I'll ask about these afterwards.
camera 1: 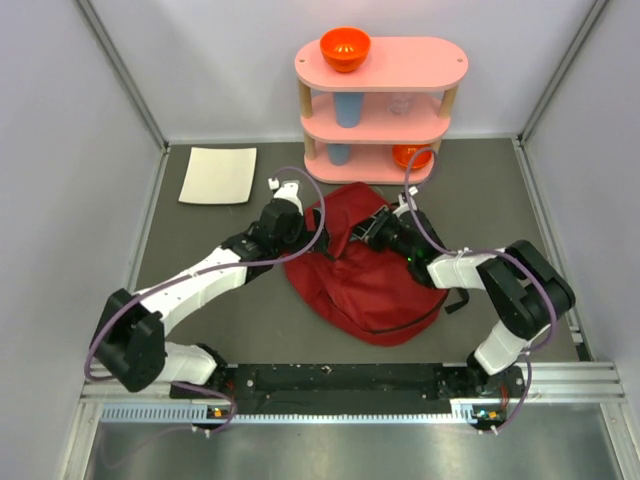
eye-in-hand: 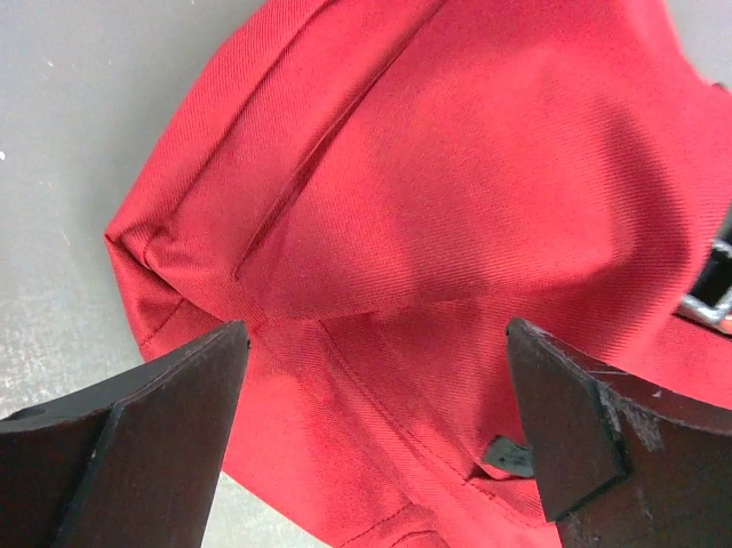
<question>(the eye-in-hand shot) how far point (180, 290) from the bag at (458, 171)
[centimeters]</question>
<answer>13.4 cm</answer>
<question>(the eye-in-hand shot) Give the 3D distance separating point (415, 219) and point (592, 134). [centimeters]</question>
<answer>7.8 cm</answer>
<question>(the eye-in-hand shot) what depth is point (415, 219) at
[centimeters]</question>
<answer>18.2 cm</answer>
